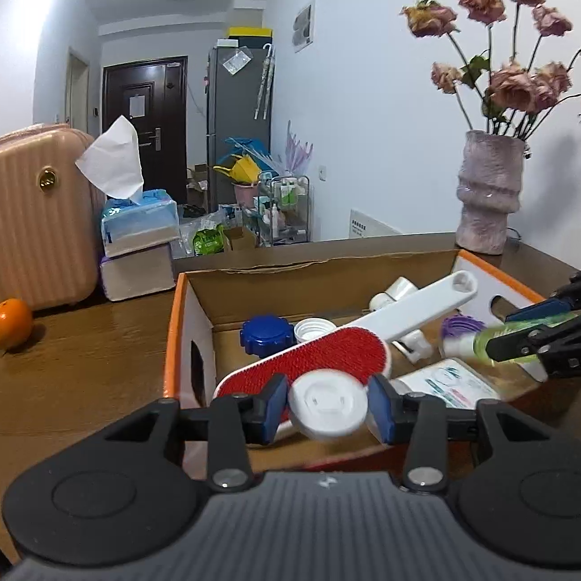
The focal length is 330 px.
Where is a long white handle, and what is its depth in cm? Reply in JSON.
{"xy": [448, 293], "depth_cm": 25.9}
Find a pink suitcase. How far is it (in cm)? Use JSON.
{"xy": [48, 259], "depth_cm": 30.3}
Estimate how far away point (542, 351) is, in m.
0.159
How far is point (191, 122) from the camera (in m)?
3.683
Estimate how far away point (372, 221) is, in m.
1.389
